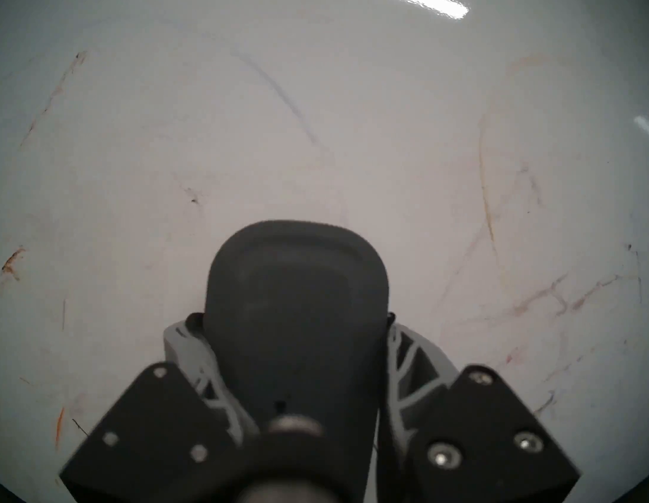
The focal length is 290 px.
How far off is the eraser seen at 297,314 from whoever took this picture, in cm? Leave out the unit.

9.5

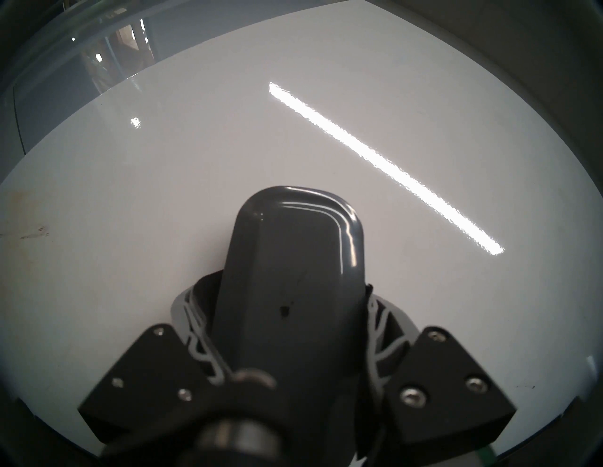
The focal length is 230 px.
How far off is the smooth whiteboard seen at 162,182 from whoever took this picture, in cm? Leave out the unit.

16.5

